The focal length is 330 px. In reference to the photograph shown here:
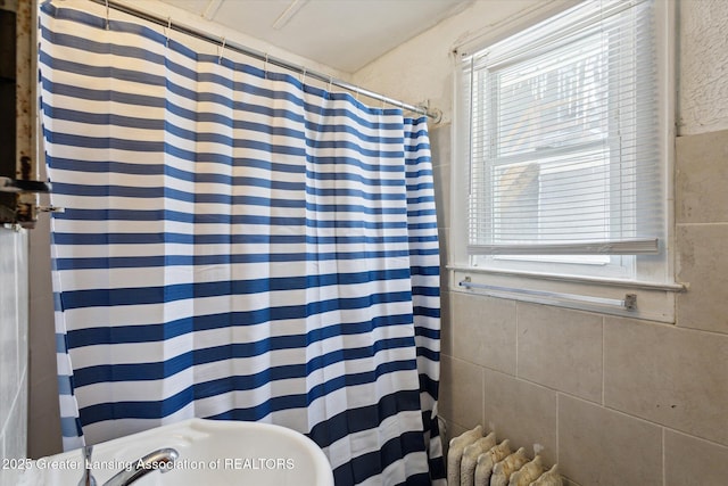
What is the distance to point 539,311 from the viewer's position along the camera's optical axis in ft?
3.74

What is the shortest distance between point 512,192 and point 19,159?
51.6 inches

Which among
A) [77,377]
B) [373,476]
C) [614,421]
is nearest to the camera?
[77,377]

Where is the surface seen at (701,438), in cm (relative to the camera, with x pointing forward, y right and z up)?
(83, 86, -50)

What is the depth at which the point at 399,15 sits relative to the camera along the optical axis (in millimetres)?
1439

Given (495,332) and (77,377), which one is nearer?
(77,377)

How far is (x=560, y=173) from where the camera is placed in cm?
112

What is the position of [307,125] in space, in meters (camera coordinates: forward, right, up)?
(1.20, -0.21, 0.43)

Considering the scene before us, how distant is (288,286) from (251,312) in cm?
14

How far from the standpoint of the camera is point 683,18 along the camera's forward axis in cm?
88

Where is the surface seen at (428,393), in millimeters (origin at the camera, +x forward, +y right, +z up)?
(1444, 284, -664)

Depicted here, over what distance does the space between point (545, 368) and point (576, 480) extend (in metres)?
0.35

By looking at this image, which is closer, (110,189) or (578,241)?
(110,189)

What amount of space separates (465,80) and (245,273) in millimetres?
1169

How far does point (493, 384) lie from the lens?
1.27m

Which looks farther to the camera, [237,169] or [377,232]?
[377,232]

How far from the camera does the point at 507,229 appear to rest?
125 centimetres

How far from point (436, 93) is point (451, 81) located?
0.09m

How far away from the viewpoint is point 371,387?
4.16 feet

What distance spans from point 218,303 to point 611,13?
148 centimetres

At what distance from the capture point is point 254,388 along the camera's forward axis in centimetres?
100

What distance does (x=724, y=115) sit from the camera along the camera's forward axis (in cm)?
81

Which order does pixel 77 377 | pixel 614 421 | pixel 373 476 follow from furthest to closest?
pixel 373 476 → pixel 614 421 → pixel 77 377
